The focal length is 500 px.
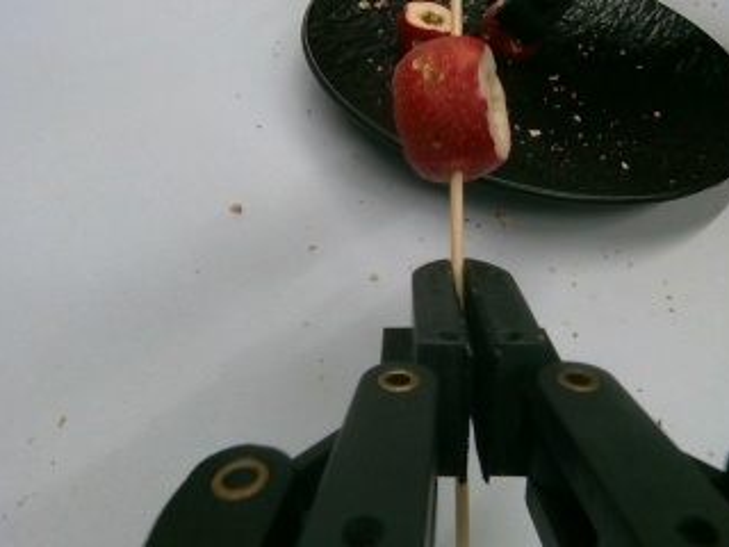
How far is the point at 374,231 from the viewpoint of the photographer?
17.7 centimetres

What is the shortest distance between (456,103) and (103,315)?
0.120m

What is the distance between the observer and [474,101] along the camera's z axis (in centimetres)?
9.1

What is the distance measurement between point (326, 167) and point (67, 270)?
95 mm

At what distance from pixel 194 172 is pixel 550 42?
0.192 metres

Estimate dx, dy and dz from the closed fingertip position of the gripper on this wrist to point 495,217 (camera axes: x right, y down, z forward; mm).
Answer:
(31, -29, 72)

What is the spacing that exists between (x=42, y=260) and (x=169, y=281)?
41 millimetres

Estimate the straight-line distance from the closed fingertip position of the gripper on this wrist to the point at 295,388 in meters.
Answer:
0.053

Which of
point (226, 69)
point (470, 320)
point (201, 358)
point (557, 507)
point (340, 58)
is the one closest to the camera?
point (557, 507)

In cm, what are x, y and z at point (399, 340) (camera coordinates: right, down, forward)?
(0.6, 1.2, 8.8)

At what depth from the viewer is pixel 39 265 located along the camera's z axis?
0.162 m

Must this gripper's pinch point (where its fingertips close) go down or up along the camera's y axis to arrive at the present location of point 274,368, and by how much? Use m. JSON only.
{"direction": "down", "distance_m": 0.019}

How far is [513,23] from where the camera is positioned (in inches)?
8.77

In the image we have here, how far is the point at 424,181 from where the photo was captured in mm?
195

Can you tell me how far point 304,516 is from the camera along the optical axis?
0.061 metres

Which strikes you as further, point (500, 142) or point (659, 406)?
point (659, 406)

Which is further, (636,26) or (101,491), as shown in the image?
(636,26)

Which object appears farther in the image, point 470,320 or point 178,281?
point 178,281

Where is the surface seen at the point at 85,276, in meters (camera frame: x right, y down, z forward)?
(-0.086, 0.001, 0.160)

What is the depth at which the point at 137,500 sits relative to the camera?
122 millimetres

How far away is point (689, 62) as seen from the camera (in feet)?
0.767

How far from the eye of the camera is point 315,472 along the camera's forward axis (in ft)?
0.218

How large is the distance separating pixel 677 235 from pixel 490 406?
15.4 centimetres

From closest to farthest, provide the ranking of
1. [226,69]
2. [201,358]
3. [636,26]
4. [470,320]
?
[470,320], [201,358], [226,69], [636,26]

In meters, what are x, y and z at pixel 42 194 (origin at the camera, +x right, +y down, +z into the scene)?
(-0.111, -0.027, 0.181)

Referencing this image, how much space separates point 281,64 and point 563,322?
0.176 metres

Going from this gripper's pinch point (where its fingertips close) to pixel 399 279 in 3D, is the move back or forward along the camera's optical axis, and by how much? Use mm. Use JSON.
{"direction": "forward", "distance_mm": 52}
